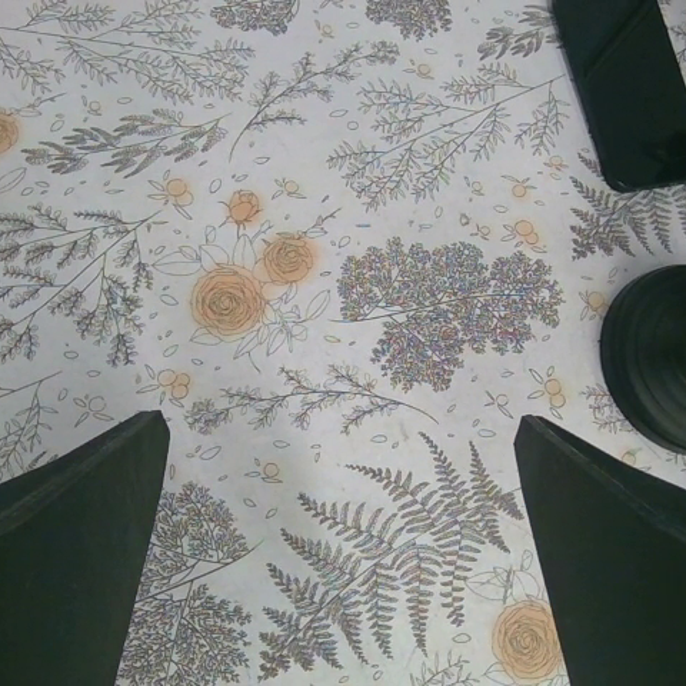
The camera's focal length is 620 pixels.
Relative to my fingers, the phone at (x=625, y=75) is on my right.
